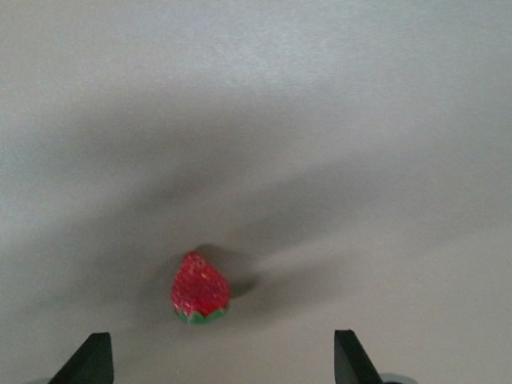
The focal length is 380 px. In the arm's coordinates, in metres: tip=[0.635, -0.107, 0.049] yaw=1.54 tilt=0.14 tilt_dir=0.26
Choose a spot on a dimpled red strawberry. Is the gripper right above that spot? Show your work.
Dimpled red strawberry: pixel (199, 295)
Where the gripper would land: (224, 297)
Offset right in the image ≈ -0.012 m
Offset up in the image ≈ 0.003 m
Image right, in the arm's axes = (cos(yaw), sin(yaw)) = (cos(1.54), sin(1.54)) = (0.031, 1.000)
Image up, in the arm's axes = (-sin(yaw), cos(yaw)) = (-1.000, 0.031)
Move = offset right × image right + offset up × image up = -0.012 × (0.031, 1.000) + 0.003 × (-1.000, 0.031) = (-0.003, -0.012) m
New position = tip + move = (0.635, -0.107) + (-0.003, -0.012) = (0.632, -0.119) m
Distance to move = √((-0.003)² + (-0.012)²) = 0.012 m
Lined up (within 0.02 m)? 0.012 < 0.02, so yes
